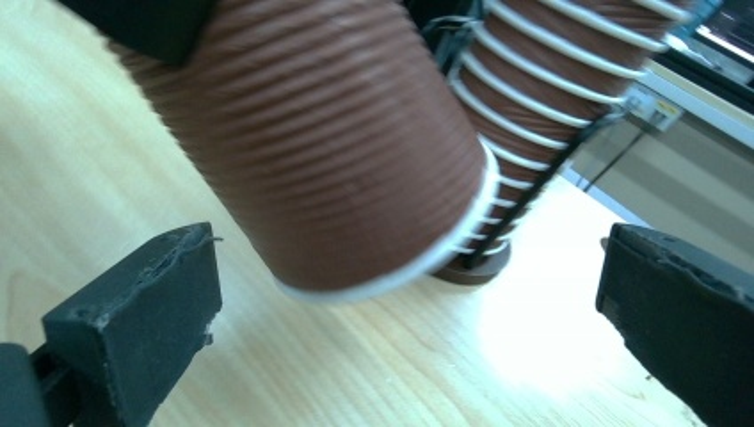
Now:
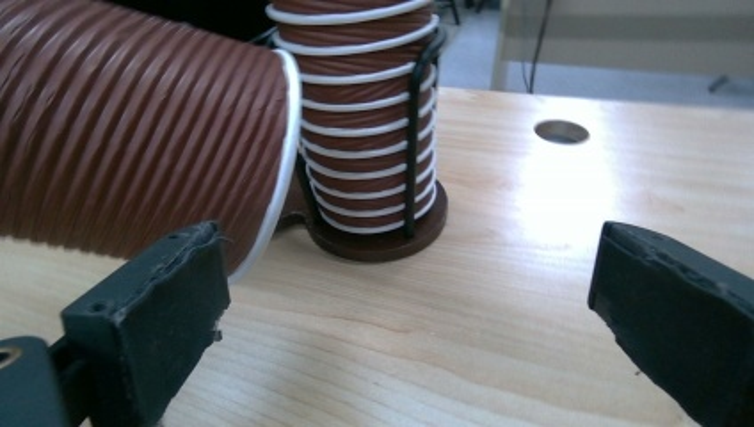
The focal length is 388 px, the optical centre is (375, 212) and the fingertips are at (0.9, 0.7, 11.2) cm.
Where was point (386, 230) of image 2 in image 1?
[460, 251]
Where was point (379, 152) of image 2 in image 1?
[503, 179]
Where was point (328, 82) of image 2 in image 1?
[505, 93]
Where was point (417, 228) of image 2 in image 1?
[479, 263]
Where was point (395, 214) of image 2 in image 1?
[473, 240]
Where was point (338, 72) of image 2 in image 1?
[521, 89]
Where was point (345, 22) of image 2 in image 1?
[565, 52]
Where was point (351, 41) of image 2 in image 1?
[552, 69]
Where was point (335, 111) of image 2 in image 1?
[489, 119]
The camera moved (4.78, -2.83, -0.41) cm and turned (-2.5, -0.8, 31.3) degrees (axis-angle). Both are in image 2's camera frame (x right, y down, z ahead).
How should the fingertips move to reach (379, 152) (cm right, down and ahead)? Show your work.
In image 1: (503, 179)
Lens distortion: small
With the camera's turn undone = (503, 179) rotated by (2.5, 0.8, -31.3) degrees = (469, 98)
Disparity in x = 469 − 379 = 90 px
Pixels from centre = 469 − 375 = 94 px
Depth = (focal length × move right − pixels from centre × move ahead) / disparity = (388 × 4.78 − 94 × (-0.41)) / 90 = (1854.64 − (-38.54)) / 90 = 1893.18 / 90 = 21.0 cm
Right of the camera = (x − centre x) × depth / focal length = (379 − 375) × 21.0 / 388 = 0.2 cm
Down from the camera = (y − centre y) × depth / focal length = (152 − 212) × 21.0 / 388 = -3.2 cm
Offset = (right, down, depth) − fingertips = (0.2, -3.2, 21.0) − (0.9, 0.7, 11.2) = (-0.7, -3.9, 9.8) cm
Is that point where the fingertips would close? no
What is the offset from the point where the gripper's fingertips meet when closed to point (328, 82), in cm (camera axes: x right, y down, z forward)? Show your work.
In image 1: (505, 93)
Lens distortion: small
With the camera's turn undone = (505, 93) rotated by (2.5, 0.8, -31.3) degrees = (426, 21)
Disparity in x = 426 − 328 = 98 px
Pixels from centre = 426 − 375 = 51 px
Depth = (focal length × move right − pixels from centre × move ahead) / disparity = (388 × 4.78 − 51 × (-0.41)) / 98 = (1854.64 − (-20.91)) / 98 = 1875.55 / 98 = 19.1 cm
Right of the camera = (x − centre x) × depth / focal length = (328 − 375) × 19.1 / 388 = -2.3 cm
Down from the camera = (y − centre y) × depth / focal length = (82 − 212) × 19.1 / 388 = -6.4 cm
Offset = (right, down, depth) − fingertips = (-2.3, -6.4, 19.1) − (0.9, 0.7, 11.2) = (-3.2, -7.1, 7.9) cm
Is that point where the fingertips would close? no
